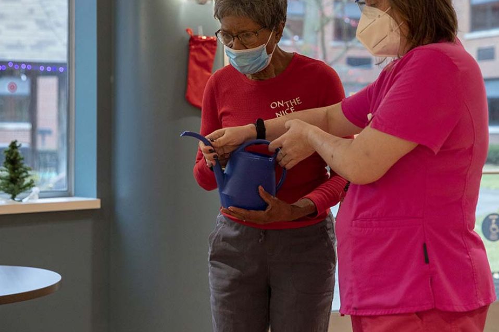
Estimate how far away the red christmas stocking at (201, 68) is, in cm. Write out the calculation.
Endpoints: (200, 34), (200, 109)
Real span: about 31.5 cm
Span in the image = 109 - 34 = 75 px
Focal length: about 740 px
Distance from the camera = focal length * real span / span in the image = 740 * 31.5 / 75 = 310.8 cm
